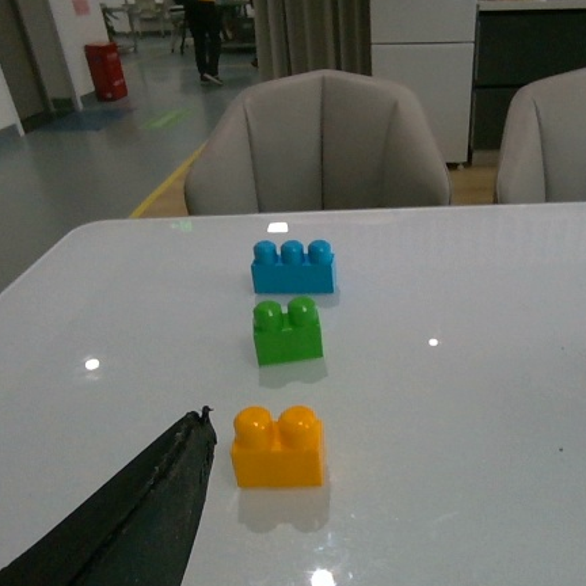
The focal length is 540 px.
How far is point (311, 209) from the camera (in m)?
1.02
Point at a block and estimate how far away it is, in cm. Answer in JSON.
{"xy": [278, 453], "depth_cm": 37.3}
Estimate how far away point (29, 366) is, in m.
0.55
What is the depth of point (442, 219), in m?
0.84
